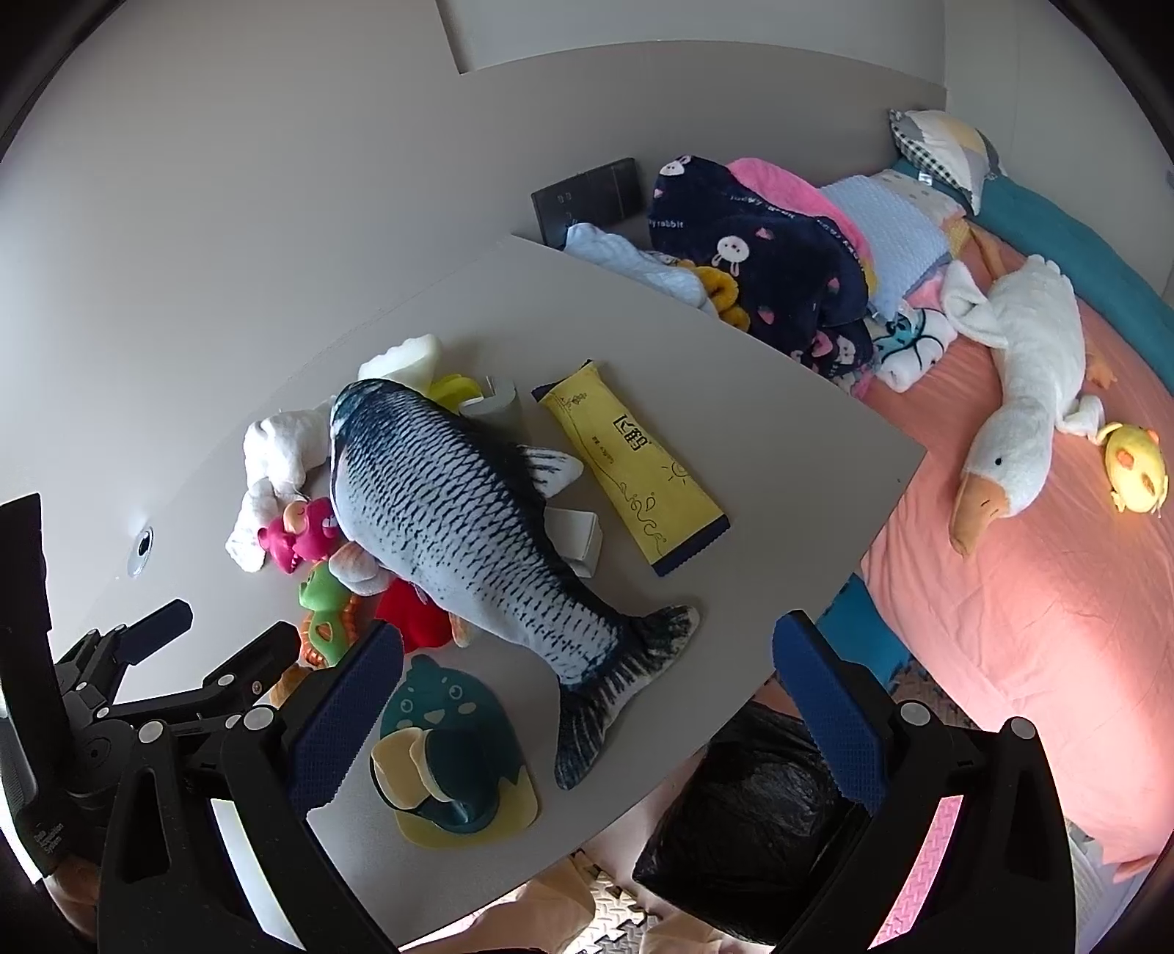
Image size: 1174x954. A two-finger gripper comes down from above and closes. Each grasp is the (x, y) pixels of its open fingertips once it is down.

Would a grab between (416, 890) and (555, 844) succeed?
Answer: No

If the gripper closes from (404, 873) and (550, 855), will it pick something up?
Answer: No

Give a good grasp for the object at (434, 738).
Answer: [[374, 791], [498, 759]]

